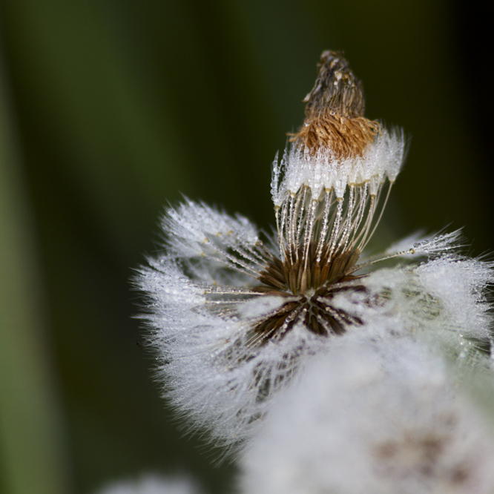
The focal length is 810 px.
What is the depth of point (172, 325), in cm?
6.7
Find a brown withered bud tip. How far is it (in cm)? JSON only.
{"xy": [335, 112], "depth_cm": 6.8}
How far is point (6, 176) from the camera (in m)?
0.082
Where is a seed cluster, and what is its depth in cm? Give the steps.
Pixel: (307, 294)
Edge pixels: (251, 335), (357, 258)
Apparent size = √((357 - 251)² + (335 - 258)²) = 131 px
Physical size ≈ 1.1 cm
Depth = focal length · physical size / apparent size = 810 · 1.1 / 131 = 6.8 cm
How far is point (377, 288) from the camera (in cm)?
6.5
